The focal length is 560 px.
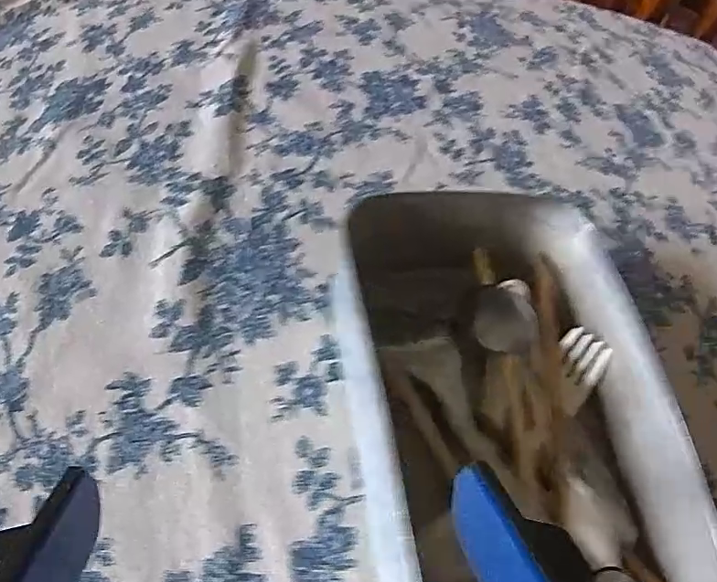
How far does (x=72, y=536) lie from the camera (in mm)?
88

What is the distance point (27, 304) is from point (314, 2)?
39.4cm

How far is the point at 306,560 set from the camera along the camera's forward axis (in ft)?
0.628

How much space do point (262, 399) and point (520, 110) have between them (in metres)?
0.310

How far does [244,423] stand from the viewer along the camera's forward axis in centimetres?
22.2

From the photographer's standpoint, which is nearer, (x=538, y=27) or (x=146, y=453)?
(x=146, y=453)

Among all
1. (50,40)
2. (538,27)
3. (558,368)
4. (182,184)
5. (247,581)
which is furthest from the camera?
(538,27)

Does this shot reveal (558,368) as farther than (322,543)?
Yes

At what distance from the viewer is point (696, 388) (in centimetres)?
27.2

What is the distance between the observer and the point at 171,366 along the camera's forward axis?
0.761 ft

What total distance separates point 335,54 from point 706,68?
1.727ft

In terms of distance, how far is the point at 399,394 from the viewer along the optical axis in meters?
0.234

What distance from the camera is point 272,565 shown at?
188 millimetres

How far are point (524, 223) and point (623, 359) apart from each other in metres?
0.080

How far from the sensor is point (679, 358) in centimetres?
28.3

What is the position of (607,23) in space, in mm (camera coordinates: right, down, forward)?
(323, -336, 603)

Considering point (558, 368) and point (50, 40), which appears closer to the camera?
point (558, 368)

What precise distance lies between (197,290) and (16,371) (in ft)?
0.309

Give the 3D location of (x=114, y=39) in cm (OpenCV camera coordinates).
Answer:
(-19.7, -21.6, 40.8)

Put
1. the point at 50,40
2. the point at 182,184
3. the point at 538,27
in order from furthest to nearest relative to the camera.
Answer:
the point at 538,27, the point at 50,40, the point at 182,184

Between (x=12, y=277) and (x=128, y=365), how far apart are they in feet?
0.289

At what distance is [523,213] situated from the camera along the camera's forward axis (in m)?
0.259

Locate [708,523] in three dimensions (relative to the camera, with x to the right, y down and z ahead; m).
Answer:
(0.134, 0.082, 0.167)
